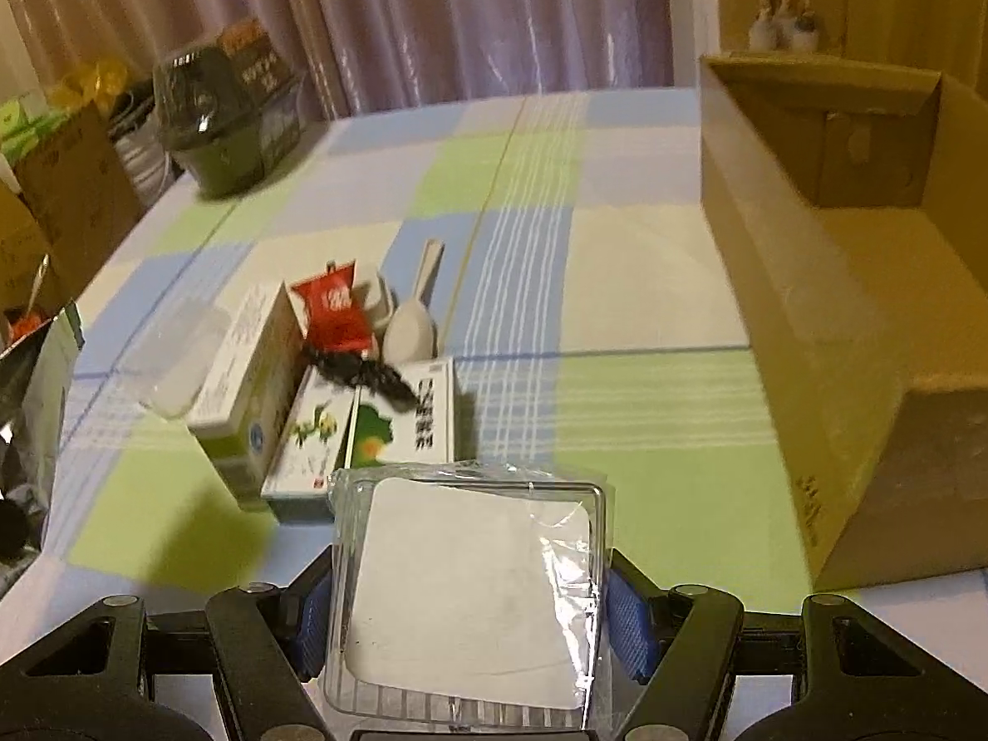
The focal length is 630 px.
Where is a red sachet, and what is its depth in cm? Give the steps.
Pixel: (339, 327)
Endpoints: (308, 321), (359, 307)
Size in the image = √((359 − 308)² + (321 − 307)²) = 53 px
Real size ≈ 3.3 cm
Depth = focal length × real size / size in the image = 630 × 3.3 / 53 = 39.2 cm
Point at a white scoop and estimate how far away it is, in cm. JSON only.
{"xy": [408, 342], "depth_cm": 38.5}
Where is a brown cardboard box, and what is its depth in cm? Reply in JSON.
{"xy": [939, 296], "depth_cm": 34.6}
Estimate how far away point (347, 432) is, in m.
0.33
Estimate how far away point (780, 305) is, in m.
0.27
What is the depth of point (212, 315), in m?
0.48
